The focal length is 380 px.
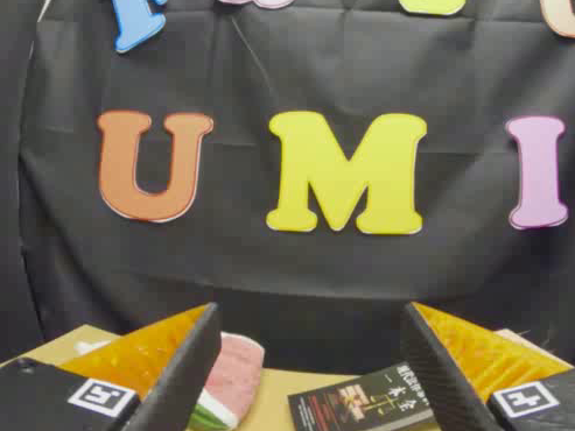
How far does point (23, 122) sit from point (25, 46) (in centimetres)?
27.5

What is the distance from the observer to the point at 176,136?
0.88 metres

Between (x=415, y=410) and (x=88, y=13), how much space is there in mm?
1397

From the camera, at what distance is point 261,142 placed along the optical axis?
0.85 m

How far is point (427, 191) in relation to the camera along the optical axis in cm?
79.3

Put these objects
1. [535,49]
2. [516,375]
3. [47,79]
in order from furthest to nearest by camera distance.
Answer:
[47,79] > [535,49] > [516,375]

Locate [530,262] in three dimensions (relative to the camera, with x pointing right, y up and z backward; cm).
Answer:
(56.7, -16.2, -76.3)

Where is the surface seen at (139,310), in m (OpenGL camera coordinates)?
(-0.394, -0.308, -0.923)

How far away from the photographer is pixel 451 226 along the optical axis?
78.7 centimetres

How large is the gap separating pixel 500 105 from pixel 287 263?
0.66 meters

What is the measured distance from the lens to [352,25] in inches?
30.79

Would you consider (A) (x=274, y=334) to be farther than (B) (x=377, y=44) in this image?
Yes

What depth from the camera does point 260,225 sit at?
862 mm

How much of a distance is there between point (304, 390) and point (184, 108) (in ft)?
2.60

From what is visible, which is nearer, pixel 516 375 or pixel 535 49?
pixel 516 375

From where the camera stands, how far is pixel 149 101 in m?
0.89

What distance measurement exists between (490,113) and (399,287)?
50.8cm

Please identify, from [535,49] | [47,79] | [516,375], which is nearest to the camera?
[516,375]

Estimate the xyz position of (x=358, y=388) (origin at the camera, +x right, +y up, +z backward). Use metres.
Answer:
(0.113, -0.367, -0.601)

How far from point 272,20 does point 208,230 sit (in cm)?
61.0

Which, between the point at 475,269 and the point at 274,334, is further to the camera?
the point at 274,334

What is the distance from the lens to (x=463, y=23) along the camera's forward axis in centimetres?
73.6

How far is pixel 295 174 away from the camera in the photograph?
2.751 feet
